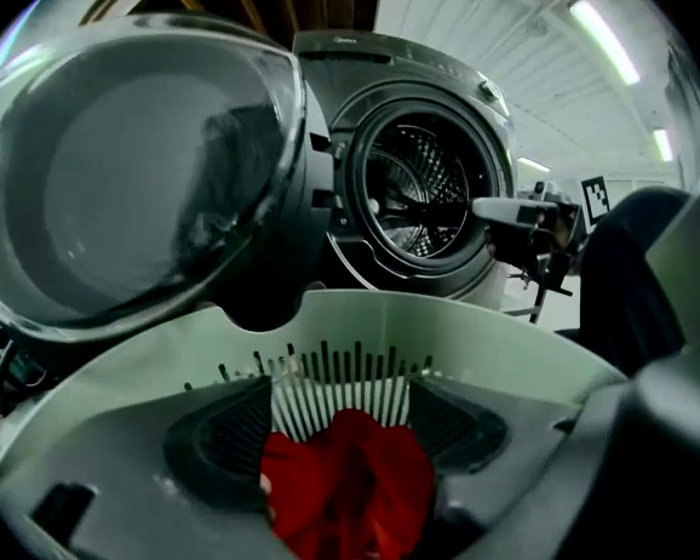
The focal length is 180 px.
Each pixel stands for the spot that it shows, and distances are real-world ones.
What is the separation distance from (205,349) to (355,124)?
40.4 cm

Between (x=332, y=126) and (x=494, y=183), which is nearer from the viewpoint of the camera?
(x=332, y=126)

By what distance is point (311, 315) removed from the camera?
0.657ft

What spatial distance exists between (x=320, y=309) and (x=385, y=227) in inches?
26.84

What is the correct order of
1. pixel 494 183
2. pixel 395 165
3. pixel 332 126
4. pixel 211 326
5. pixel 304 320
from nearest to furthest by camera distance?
pixel 211 326 → pixel 304 320 → pixel 332 126 → pixel 494 183 → pixel 395 165

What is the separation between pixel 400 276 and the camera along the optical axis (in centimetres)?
36.9

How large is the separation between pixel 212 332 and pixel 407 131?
0.581m

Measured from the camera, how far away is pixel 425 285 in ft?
1.260

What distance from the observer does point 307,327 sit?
0.203 meters

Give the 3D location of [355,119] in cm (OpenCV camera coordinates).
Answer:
(1.1, -29.1, 27.2)

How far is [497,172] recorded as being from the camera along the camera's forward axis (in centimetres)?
35.2

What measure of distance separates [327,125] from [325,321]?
1.063ft

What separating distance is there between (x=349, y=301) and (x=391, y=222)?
2.261ft

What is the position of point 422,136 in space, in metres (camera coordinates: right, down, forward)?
(0.195, -0.389, 0.407)

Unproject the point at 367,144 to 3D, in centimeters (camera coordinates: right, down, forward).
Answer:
(3.2, -24.4, 28.9)

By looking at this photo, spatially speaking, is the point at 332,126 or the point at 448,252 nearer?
the point at 332,126

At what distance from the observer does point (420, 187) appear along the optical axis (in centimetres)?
74.6

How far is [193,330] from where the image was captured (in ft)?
0.446

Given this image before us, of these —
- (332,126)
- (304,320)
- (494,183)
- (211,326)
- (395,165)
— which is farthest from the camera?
(395,165)

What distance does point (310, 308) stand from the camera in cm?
19.8

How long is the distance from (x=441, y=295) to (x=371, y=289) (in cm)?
17.5

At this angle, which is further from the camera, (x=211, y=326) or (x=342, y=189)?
(x=342, y=189)

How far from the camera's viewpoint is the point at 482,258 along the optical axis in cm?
39.5
